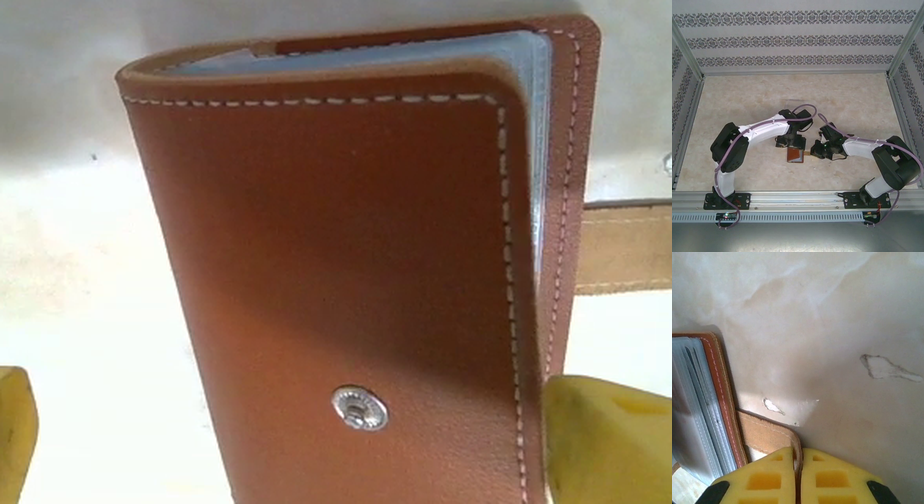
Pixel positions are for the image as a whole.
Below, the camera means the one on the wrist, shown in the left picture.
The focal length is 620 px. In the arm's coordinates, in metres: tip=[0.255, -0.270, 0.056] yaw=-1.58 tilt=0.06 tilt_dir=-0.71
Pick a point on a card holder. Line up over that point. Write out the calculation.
Card holder: at (339, 266)
Going straight down, the gripper lands at: (285, 357)
Offset right in the picture ≈ 0.008 m
Offset up in the picture ≈ 0.021 m
Picture right, in the arm's axes = (cos(yaw), sin(yaw)) = (cos(-1.58), sin(-1.58)) = (-0.009, -1.000)
Picture up, in the arm's axes = (-sin(yaw), cos(yaw)) = (1.000, -0.009)
Move = offset right · picture right + offset up · picture up = 0.008 · (-0.009, -1.000) + 0.021 · (1.000, -0.009) = (0.021, -0.008) m
Goal = tip + move = (0.255, -0.270) + (0.021, -0.008) = (0.276, -0.278) m
Distance to move = √(0.021² + (-0.008)²) = 0.022 m
Lined up already (within 0.02 m)? 0.022 ≥ 0.02, so no
